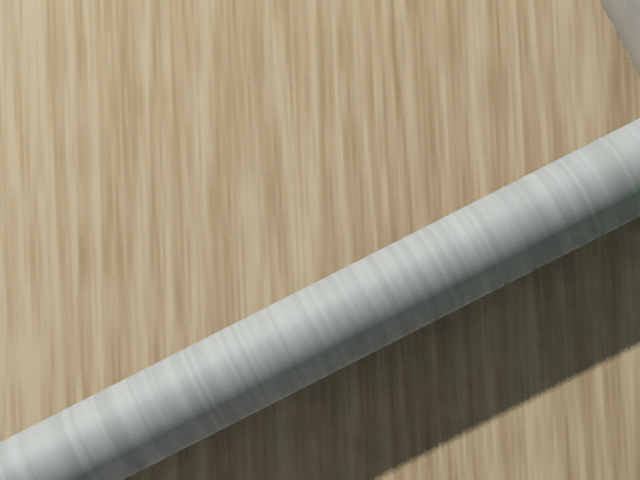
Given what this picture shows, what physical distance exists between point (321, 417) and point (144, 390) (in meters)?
0.055

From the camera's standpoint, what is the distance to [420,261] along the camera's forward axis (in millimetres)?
455

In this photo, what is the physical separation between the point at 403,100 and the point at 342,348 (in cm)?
7.9

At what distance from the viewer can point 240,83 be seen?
1.587ft

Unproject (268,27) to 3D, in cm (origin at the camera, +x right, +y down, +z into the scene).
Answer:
(-1.5, -6.3, 48.5)

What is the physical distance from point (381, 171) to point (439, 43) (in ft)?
0.137

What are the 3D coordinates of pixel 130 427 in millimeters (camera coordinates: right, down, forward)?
(-52, 51, 451)

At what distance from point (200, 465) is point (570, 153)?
0.139m

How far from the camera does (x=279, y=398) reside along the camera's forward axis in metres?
0.462

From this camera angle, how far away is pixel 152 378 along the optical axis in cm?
45.5

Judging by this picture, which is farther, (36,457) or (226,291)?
(226,291)

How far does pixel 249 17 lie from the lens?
1.592 ft

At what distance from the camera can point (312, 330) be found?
17.84 inches

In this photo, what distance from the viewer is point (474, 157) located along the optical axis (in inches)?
19.01

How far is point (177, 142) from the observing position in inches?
18.99

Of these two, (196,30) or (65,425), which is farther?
(196,30)

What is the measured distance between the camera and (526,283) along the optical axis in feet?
1.575

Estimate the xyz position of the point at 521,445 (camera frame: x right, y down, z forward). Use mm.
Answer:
(58, 60, 477)

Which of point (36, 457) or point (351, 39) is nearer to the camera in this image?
point (36, 457)

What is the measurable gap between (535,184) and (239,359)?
0.096 meters

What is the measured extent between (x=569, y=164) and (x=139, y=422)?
0.458 feet
